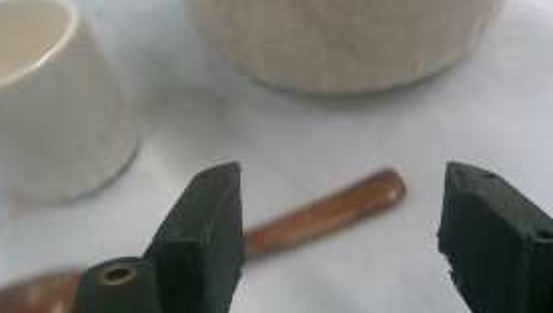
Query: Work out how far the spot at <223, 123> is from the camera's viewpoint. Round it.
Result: 22 centimeters.
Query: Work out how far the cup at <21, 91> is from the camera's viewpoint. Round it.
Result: 15 centimeters.
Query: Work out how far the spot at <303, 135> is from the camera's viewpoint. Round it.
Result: 21 centimeters.
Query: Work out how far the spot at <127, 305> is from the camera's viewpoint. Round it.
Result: 6 centimeters.
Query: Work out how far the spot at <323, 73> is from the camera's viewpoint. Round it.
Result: 19 centimeters.
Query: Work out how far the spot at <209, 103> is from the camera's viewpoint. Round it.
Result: 23 centimeters.
